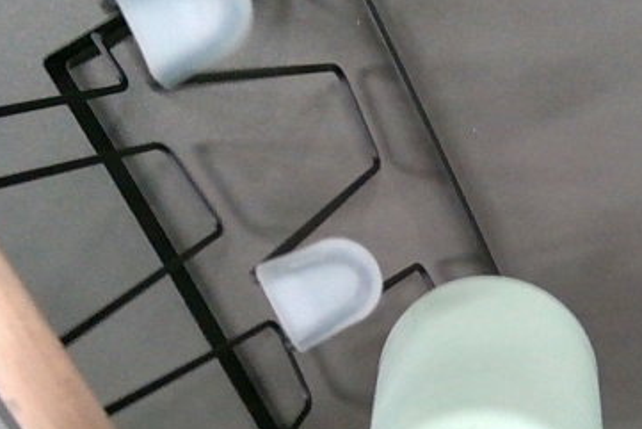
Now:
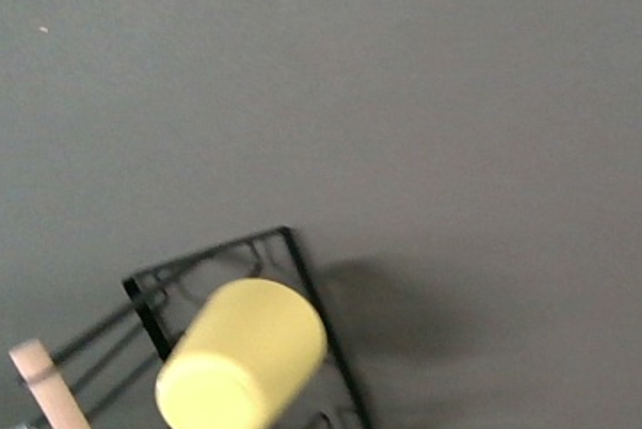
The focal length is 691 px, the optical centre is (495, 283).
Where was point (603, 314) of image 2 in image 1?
out of view
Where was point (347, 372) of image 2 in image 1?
[452, 186]
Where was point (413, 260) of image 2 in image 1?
out of view
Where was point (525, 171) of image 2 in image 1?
out of view
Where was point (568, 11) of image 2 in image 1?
out of view
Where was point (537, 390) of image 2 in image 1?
out of view
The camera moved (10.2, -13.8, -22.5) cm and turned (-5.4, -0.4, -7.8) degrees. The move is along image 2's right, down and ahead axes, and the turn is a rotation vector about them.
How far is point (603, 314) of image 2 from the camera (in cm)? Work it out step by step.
Same point in image 1: out of view, so can't triangulate
Estimated depth ≈ 48.5 cm
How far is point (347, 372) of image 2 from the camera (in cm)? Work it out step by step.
Same point in image 1: (452, 186)
Lens distortion: small
With the camera's turn undone = (452, 186) rotated by (5.4, 0.4, 7.8) degrees = (474, 114)
Shift in y = 114 − 372 = -258 px
Pixels from centre = 114 − 283 = -169 px
Depth = (focal length × move down − pixels from centre × move ahead) ÷ shift = (691 × (-13.8) − (-169) × (-22.5)) ÷ (-258) = (-9535.8 − 3802.5) ÷ (-258) = -13338.3 ÷ (-258) = 51.7 cm
